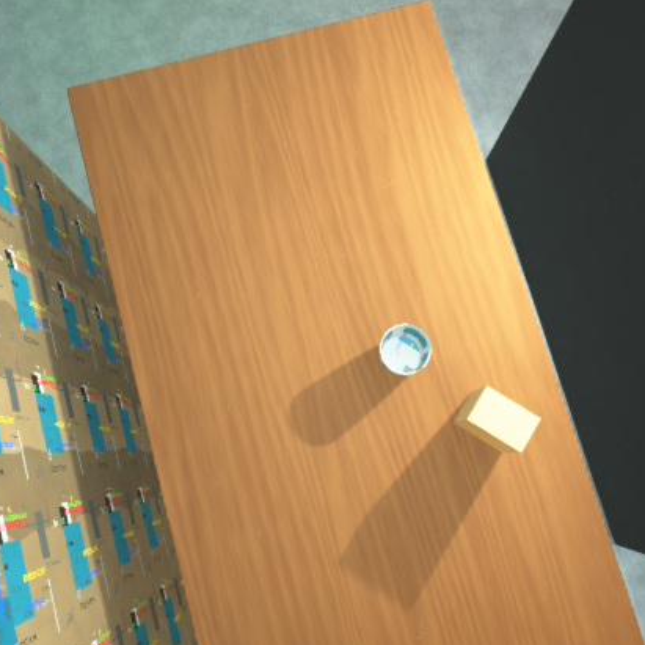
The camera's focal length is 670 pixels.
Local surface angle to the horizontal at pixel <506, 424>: 0°
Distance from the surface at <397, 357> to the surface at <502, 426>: 189 millimetres
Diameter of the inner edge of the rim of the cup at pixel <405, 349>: 67 millimetres
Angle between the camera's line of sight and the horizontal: 79°
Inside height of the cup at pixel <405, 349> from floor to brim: 63 millimetres
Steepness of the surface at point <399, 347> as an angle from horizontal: 0°
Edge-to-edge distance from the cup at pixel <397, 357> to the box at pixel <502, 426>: 81 millimetres
